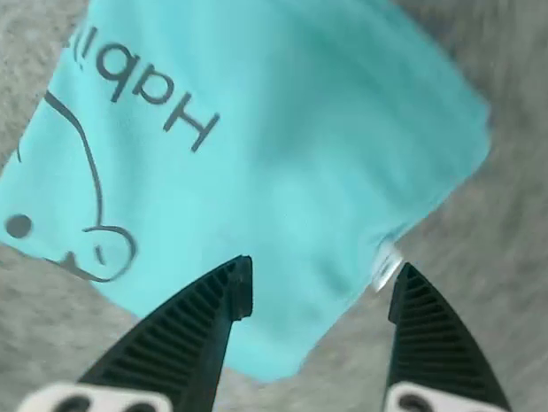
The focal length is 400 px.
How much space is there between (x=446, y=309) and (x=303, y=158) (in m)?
0.090

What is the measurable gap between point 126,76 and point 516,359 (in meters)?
0.225

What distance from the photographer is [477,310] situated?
18.9 cm

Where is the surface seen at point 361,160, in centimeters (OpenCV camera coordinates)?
(3.7, -1.9, 16.7)

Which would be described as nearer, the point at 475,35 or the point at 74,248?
the point at 475,35

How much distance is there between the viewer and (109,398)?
0.071 m

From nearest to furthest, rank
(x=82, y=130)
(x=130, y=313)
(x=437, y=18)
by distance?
(x=437, y=18)
(x=82, y=130)
(x=130, y=313)

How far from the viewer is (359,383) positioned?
20.7 cm

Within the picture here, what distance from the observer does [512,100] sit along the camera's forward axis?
159mm

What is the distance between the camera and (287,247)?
0.184m

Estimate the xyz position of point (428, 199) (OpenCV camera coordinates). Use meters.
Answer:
(0.066, -0.003, 0.170)

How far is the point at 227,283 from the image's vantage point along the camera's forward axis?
4.68 inches

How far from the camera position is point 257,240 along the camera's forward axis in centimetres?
18.4

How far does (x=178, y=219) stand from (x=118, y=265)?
0.131 ft

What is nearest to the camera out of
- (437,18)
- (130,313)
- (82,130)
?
(437,18)

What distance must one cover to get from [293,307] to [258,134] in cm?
8.6

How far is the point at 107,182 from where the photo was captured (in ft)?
0.600

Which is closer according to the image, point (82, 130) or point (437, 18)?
point (437, 18)

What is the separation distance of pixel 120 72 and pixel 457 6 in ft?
0.448

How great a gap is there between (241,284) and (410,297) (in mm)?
48

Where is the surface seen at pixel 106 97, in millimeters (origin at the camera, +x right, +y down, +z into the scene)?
(-71, -46, 172)

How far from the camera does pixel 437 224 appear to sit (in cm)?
17.8
